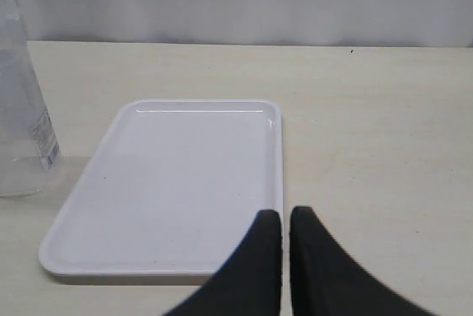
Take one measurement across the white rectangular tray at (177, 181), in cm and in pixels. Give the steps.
True span: about 18.9 cm
Edges: (74, 188), (282, 188)
Span in the image = 282 - 74 = 208 px
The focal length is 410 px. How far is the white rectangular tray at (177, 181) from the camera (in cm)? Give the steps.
Distance = focal length * true span / span in the image = 410 * 18.9 / 208 = 37.3 cm
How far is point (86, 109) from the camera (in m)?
0.491
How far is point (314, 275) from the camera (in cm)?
7.8
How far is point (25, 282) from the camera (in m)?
0.303
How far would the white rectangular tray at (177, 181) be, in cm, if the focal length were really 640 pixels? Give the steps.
Distance = focal length * true span / span in the image = 640 * 18.9 / 208 = 58.2 cm
